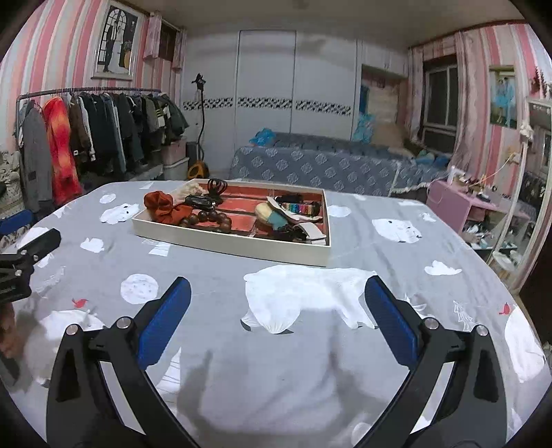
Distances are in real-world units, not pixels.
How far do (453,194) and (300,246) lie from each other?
1610 mm

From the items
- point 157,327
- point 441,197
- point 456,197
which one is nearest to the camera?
point 157,327

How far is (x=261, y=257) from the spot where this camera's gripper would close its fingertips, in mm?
166

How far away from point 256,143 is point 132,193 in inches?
84.54

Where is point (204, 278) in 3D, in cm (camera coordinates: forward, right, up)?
(25.0, -8.9, -7.5)

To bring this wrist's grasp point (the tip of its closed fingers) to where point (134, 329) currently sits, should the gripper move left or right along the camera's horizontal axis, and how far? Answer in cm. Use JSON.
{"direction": "left", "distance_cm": 5.2}

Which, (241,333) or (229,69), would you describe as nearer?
(241,333)

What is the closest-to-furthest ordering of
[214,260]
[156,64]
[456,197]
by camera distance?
[214,260]
[456,197]
[156,64]

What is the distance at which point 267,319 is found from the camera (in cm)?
20.0

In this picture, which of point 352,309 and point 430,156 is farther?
point 430,156

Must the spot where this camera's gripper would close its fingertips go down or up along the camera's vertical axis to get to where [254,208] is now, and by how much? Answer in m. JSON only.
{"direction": "up", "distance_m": 0.060}

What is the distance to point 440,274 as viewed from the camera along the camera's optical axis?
24.9 cm

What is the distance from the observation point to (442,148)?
2193mm

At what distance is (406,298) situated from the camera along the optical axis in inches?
8.52

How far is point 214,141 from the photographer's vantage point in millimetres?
3333

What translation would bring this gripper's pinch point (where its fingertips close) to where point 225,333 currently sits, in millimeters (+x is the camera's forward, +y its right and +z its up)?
(51, -50, -74)

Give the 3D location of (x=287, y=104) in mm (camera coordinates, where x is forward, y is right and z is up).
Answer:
(3045, 192, 1832)

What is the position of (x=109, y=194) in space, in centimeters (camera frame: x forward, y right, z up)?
(48.3, -48.8, 7.4)

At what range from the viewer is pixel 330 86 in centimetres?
285.2

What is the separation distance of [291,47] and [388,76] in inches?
69.20

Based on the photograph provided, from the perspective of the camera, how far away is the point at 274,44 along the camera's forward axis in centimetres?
256.7

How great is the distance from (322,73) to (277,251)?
11.505 ft

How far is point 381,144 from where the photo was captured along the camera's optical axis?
3.110m

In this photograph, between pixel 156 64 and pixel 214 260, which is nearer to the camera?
pixel 214 260

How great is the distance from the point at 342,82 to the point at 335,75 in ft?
0.522

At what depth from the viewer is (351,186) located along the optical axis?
5.027ft

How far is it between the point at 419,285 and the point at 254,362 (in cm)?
23.3
